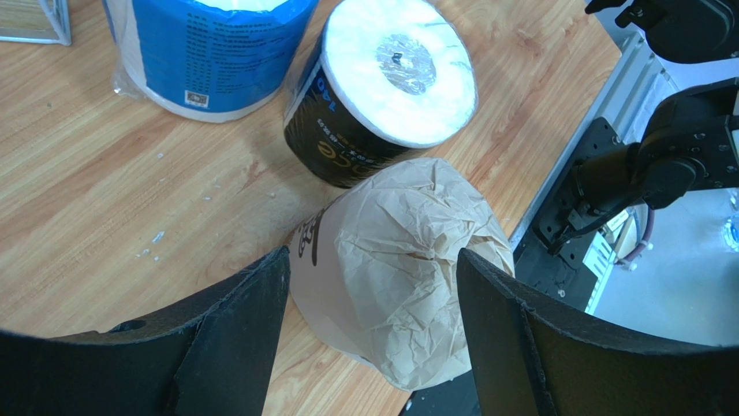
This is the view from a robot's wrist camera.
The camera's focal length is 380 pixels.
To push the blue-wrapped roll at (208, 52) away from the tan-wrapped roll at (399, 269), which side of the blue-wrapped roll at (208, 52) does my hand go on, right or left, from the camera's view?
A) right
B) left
A)
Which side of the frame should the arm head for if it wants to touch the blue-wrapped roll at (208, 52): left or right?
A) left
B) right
A)
